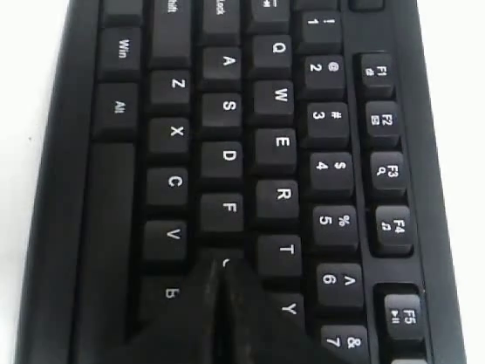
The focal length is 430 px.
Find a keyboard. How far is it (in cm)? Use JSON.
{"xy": [257, 131], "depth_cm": 15.5}
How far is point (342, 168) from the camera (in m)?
0.150
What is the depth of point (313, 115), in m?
0.156
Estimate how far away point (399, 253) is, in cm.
14.5
